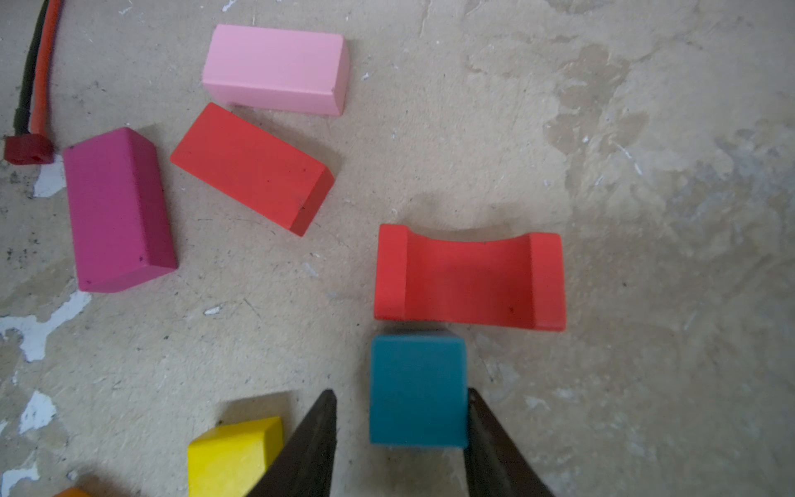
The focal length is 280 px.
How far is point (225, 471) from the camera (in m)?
0.096
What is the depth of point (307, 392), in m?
0.113
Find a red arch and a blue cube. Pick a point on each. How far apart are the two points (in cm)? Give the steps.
Red arch: at (468, 280), depth ≈ 9.9 cm
Blue cube: at (417, 370), depth ≈ 8.6 cm
Gap in the image plane ≈ 3.1 cm
Depth gap = 9.9 − 8.6 = 1.3 cm
Straight-line distance = √(gap in the image plane² + depth gap²) = √(3.1² + 1.3²) = 3.4 cm
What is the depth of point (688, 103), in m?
0.131
